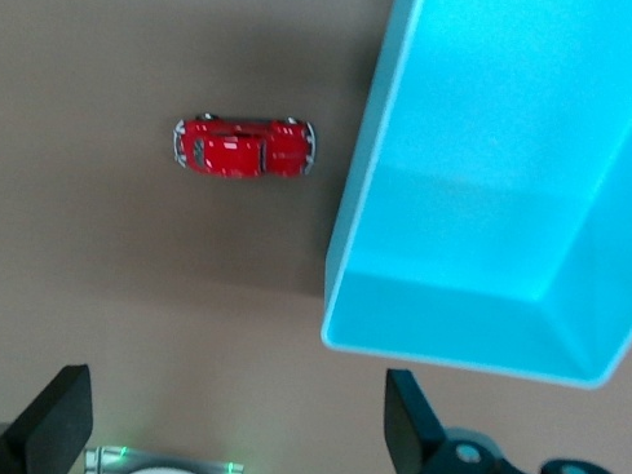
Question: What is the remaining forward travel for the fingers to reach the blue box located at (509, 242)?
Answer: 29 cm

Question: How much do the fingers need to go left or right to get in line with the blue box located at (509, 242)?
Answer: Right 23 cm

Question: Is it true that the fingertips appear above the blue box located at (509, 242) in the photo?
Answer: No

